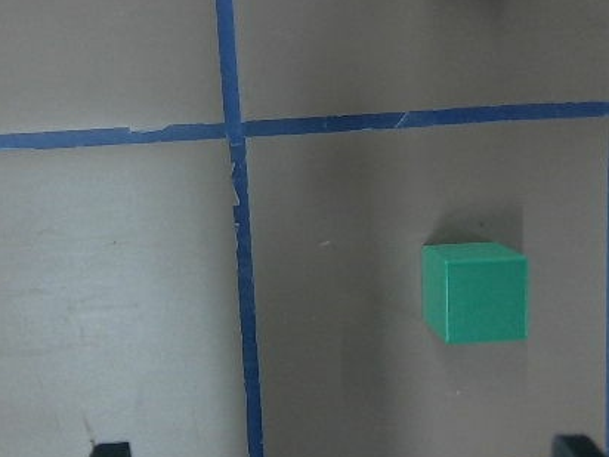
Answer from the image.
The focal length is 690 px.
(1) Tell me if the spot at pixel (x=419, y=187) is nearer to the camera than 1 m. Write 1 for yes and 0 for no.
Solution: 1
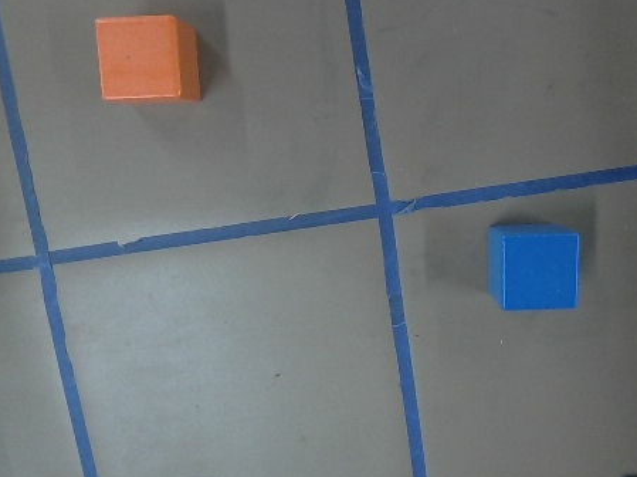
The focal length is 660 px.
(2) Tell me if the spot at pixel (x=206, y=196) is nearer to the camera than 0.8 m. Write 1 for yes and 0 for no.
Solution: 1
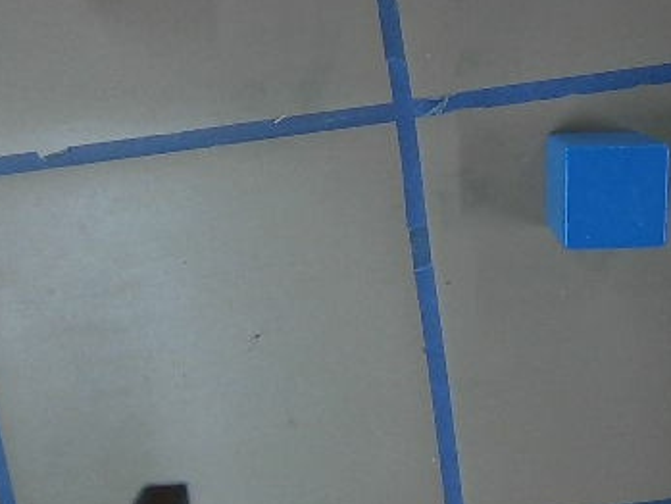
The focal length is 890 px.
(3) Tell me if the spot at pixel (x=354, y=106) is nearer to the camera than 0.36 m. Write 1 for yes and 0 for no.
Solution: 0
